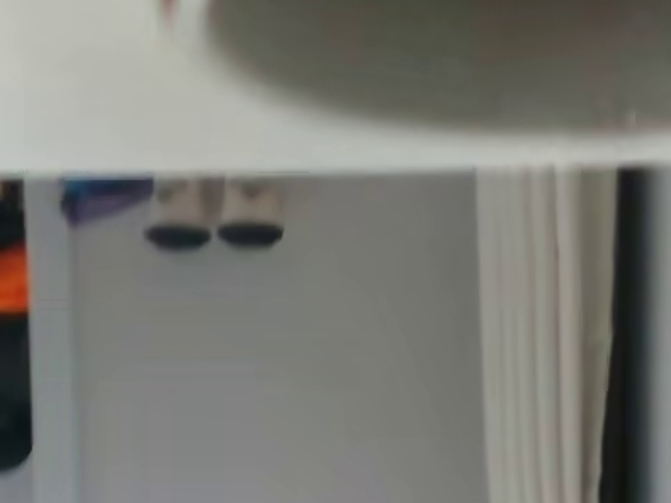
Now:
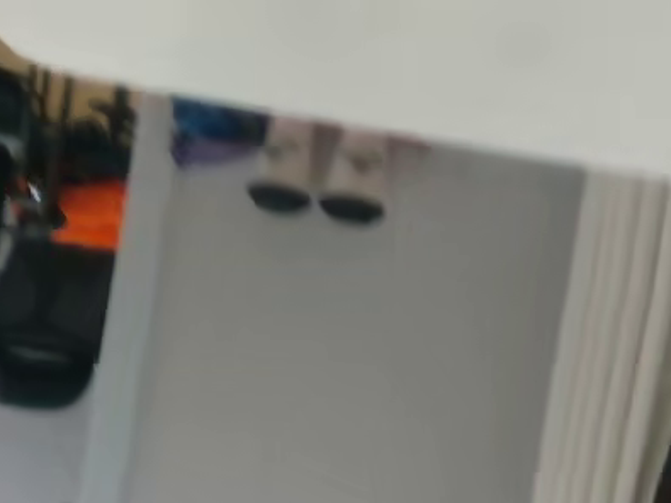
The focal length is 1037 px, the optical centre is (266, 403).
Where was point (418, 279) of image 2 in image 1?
[329, 285]
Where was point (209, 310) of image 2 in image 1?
[130, 354]
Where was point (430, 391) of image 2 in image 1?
[363, 393]
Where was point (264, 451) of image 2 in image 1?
[212, 483]
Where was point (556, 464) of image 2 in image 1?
[497, 440]
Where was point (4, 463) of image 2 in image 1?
out of view
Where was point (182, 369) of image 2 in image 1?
[115, 418]
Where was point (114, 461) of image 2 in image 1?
out of view
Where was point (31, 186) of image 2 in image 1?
out of view
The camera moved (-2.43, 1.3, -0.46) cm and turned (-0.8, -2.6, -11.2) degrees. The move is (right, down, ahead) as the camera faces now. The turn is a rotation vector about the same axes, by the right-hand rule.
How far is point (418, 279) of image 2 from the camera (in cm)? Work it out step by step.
Match in image 1: (329, 285)
Lens distortion: small
Corrected for the turn = (329, 285) rotated by (0.8, 2.6, 11.2) degrees = (400, 289)
Shift in x = 400 - 418 = -18 px
Pixels from centre = 400 - 266 = 134 px
Depth = (focal length · move right - pixels from centre · move ahead) / shift = (1037 · (-2.43) - 134 · (-0.46)) / (-18) = (-2519.91 - (-61.64)) / (-18) = -2458.27 / (-18) = 136.6 cm
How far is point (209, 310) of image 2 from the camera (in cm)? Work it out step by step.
Match in image 1: (130, 354)
Lens distortion: small
Corrected for the turn = (130, 354) rotated by (0.8, 2.6, 11.2) degrees = (191, 319)
Shift in x = 191 - 209 = -18 px
Pixels from centre = 191 - 266 = -75 px
Depth = (focal length · move right - pixels from centre · move ahead) / shift = (1037 · (-2.43) - (-75) · (-0.46)) / (-18) = (-2519.91 - 34.5) / (-18) = -2554.41 / (-18) = 141.9 cm
